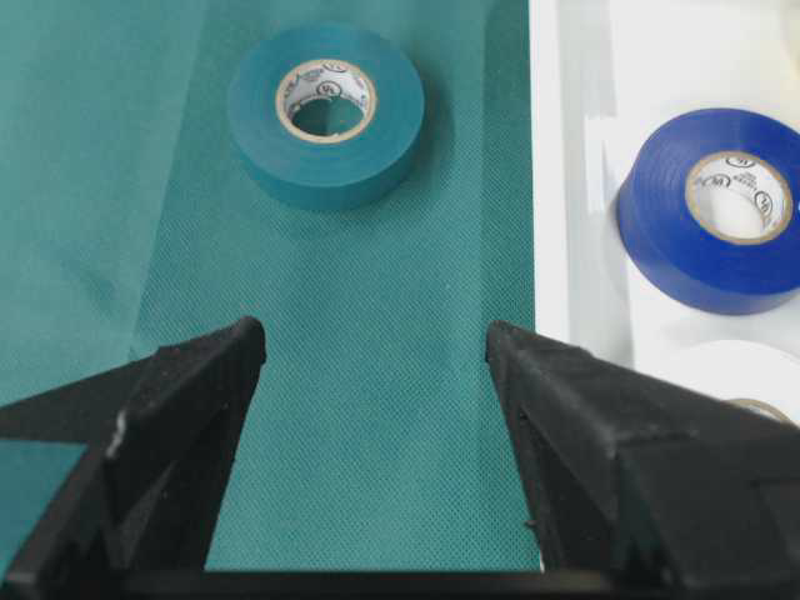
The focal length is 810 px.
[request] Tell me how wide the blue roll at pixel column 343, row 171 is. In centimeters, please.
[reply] Around 7.0 cm
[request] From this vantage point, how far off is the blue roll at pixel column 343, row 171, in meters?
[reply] Around 0.289 m
